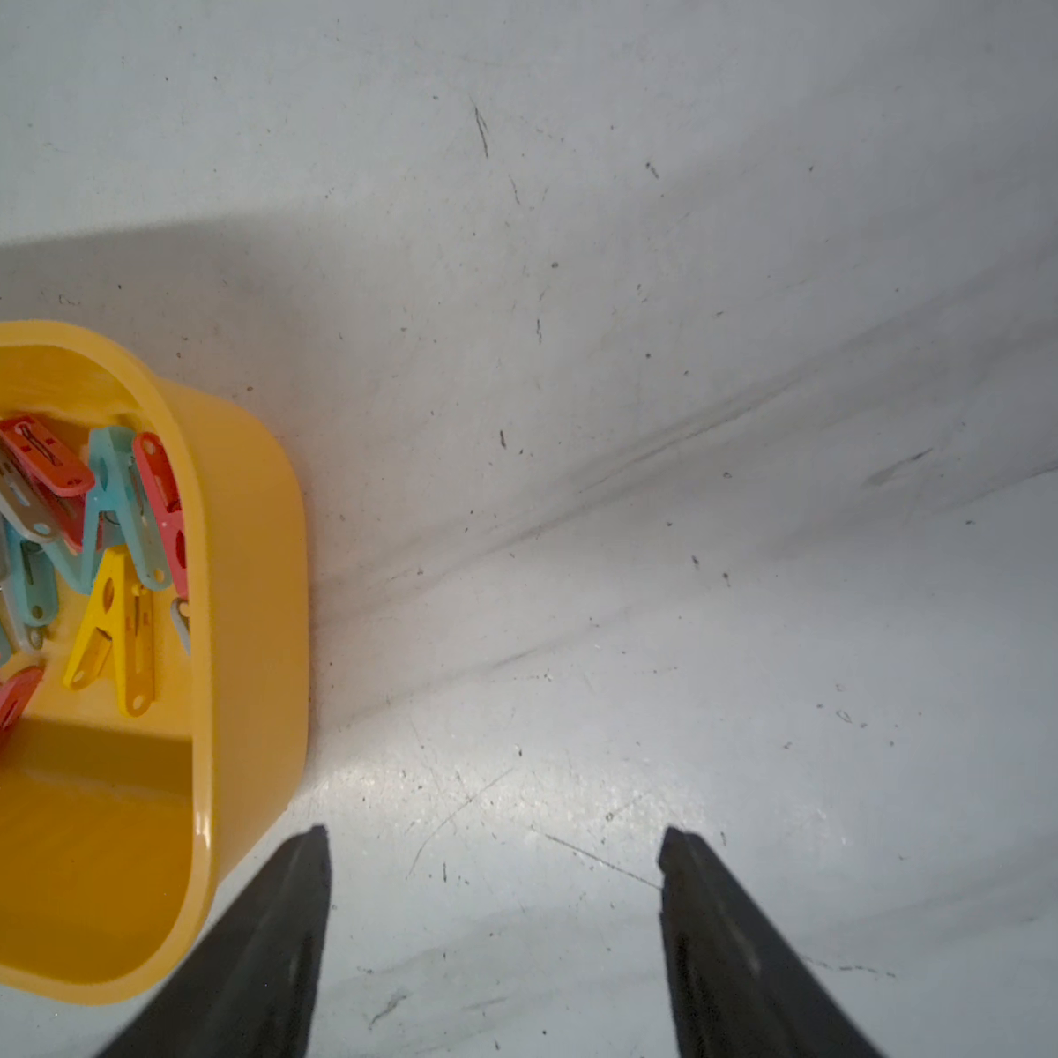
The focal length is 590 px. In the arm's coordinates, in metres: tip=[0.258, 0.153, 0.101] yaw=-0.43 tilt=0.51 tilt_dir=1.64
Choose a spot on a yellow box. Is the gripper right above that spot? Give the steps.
Yellow box: pixel (36, 875)
Where the gripper would land: (576, 702)
Gap right in the picture ~ -0.172 m
Gap up in the picture ~ -0.058 m
Picture right, in the arm's axes = (cos(yaw), sin(yaw)) = (cos(-0.43), sin(-0.43)) = (0.909, -0.417)
Picture up, in the arm's axes = (-sin(yaw), cos(yaw)) = (0.417, 0.909)
Move = gap right * picture right + gap up * picture up = -0.172 * (0.909, -0.417) + (-0.058) * (0.417, 0.909) = (-0.181, 0.019) m
Goal = tip + move = (0.258, 0.153) + (-0.181, 0.019) = (0.077, 0.172) m
Distance to move = sqrt((-0.181)**2 + 0.019**2) = 0.182 m
Lined up (within 0.02 m)? 0.182 >= 0.02, so no
